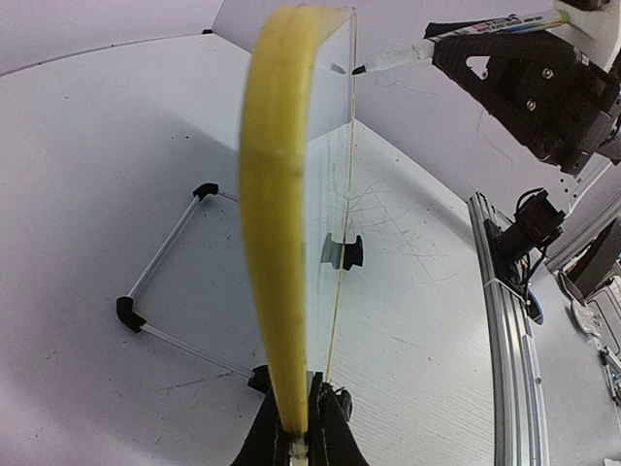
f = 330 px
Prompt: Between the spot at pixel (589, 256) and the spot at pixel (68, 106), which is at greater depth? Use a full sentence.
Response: When the spot at pixel (589, 256) and the spot at pixel (68, 106) are compared by camera distance, the farther is the spot at pixel (589, 256).

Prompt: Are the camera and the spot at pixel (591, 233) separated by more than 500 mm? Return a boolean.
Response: true

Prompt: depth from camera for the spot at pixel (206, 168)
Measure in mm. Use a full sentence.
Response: The range from the camera to the spot at pixel (206, 168) is 337 mm.

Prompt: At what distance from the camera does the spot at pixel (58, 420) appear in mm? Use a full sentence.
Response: Measured from the camera, the spot at pixel (58, 420) is 128 mm away.

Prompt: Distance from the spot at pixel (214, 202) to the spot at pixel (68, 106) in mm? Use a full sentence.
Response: The vector from the spot at pixel (68, 106) to the spot at pixel (214, 202) has a length of 214 mm.

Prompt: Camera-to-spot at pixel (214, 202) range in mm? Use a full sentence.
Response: In camera coordinates, the spot at pixel (214, 202) has a depth of 308 mm.

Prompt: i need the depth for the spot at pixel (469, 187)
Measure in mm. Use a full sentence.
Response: By my estimate, the spot at pixel (469, 187) is 696 mm from the camera.

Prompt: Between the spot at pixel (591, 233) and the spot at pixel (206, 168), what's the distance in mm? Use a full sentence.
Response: Between the spot at pixel (591, 233) and the spot at pixel (206, 168), the distance is 872 mm.

